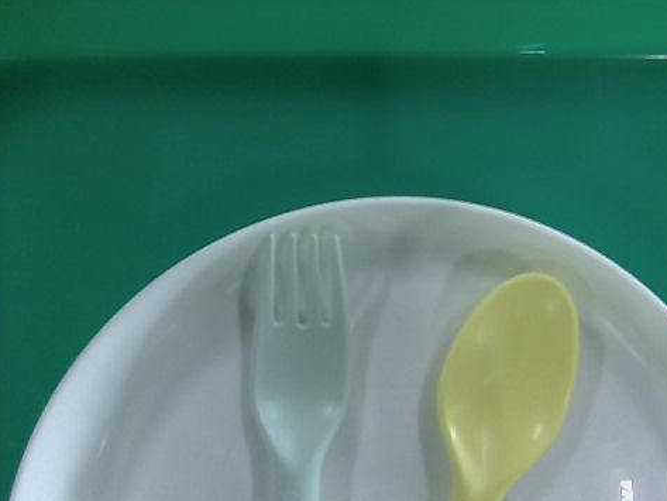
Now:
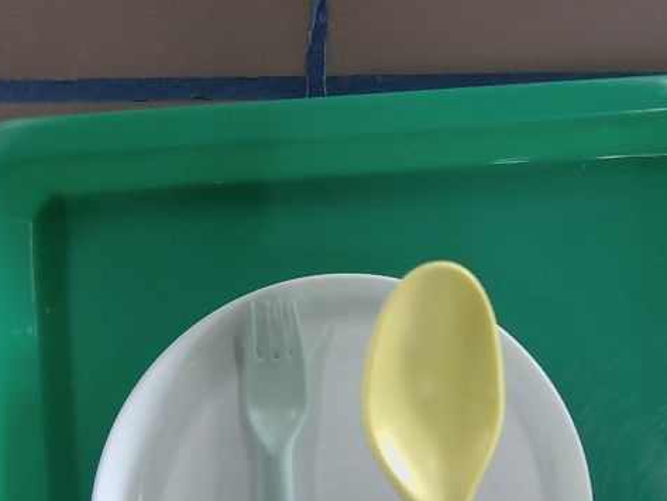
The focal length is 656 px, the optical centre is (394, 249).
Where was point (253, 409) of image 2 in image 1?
[263, 401]
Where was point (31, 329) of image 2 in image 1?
out of view
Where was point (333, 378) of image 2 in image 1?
[385, 359]
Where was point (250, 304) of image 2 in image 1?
[267, 238]
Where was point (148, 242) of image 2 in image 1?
[114, 138]
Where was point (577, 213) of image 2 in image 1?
out of view
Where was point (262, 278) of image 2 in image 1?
[285, 204]
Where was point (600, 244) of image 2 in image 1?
out of view
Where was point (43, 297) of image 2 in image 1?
out of view
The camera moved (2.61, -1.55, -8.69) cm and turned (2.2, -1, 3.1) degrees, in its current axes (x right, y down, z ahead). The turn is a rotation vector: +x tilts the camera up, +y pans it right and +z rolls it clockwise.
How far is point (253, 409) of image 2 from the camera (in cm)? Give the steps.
Same point in image 1: (263, 401)
Lens distortion: small
Corrected for the turn = (263, 401) rotated by (-2.2, 1, -3.1) degrees = (283, 434)
Disparity in x = 283 − 253 = 30 px
Pixels from centre = 283 − 394 = -111 px
Depth = (focal length × move right − pixels from centre × move ahead) / disparity = (656 × 2.61 − (-111) × (-8.69)) / 30 = (1712.16 − 964.59) / 30 = 747.57 / 30 = 24.9 cm
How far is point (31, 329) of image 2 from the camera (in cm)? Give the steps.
Same point in image 1: out of view, so can't triangulate
Depth by eye ≈ 25.1 cm
